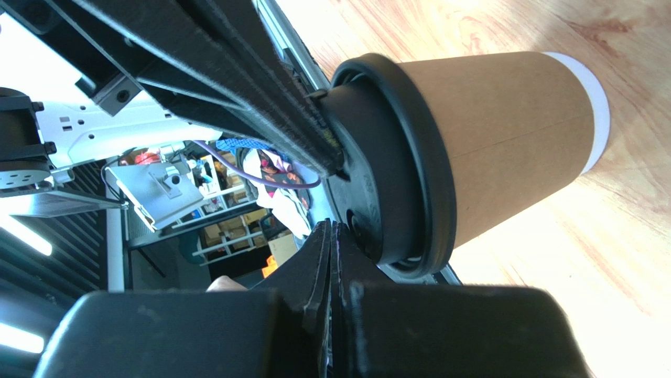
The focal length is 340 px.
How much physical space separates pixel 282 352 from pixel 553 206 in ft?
0.575

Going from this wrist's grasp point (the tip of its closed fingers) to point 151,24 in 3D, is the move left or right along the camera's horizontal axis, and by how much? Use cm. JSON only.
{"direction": "left", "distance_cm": 4.8}

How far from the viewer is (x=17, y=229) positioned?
10.857ft

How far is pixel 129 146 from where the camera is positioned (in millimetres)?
419

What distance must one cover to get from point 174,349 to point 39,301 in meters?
4.314

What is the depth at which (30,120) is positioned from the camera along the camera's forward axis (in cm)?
36.8

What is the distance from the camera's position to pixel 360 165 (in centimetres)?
10.9

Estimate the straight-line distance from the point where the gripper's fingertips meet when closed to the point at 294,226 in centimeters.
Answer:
80.2

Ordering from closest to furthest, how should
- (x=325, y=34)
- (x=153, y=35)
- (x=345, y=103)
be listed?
(x=153, y=35)
(x=345, y=103)
(x=325, y=34)

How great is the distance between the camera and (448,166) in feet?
0.322

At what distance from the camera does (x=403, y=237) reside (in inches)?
4.31

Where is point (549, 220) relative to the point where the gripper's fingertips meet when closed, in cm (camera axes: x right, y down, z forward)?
(11.4, 0.0, 2.6)

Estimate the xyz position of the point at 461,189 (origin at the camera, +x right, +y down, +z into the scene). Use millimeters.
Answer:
(39, 1, 102)

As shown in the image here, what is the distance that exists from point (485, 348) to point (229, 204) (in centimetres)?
488.3

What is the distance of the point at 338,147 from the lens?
0.121 metres

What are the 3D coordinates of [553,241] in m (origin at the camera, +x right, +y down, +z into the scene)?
(0.117, 0.028, 0.176)

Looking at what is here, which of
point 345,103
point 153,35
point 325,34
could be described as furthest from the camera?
point 325,34

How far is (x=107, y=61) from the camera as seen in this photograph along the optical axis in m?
0.136

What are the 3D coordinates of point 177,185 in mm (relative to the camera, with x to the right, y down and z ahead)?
(-504, -9, 1105)

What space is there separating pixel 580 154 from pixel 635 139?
0.020 metres

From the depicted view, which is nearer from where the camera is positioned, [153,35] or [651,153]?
[153,35]

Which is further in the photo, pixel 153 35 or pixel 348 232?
pixel 348 232

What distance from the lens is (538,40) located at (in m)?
0.150

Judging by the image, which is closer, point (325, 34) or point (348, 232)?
point (348, 232)

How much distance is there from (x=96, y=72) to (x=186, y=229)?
16.718 ft

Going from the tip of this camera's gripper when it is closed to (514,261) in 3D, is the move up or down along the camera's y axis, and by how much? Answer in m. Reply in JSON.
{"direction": "down", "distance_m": 0.029}
